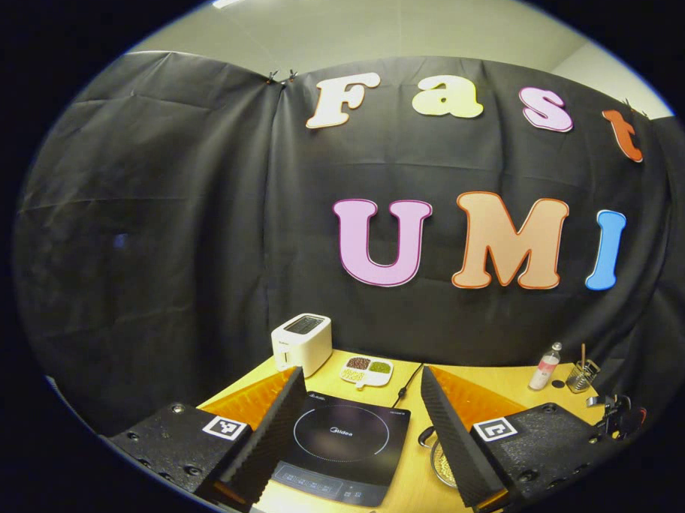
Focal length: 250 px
Input: From the viewpoint of this shot, is pixel (390, 261) under 31 cm away?
Output: No
Input: the depth at pixel (345, 224)?
Output: 75 cm
Input: Find the depth of pixel (327, 412).
Output: 43 cm
Input: Next: depth of pixel (231, 221) minus depth of pixel (545, 319).
Output: 26 cm
Input: Work out how far pixel (345, 224) is from pixel (327, 412).
Output: 60 cm
Input: What's the spatial distance between pixel (232, 326) and pixel (545, 319)?
Output: 109 cm
Input: distance from camera to pixel (232, 326)?
Output: 80 cm
Input: Pixel (277, 178) — depth?
Output: 85 cm
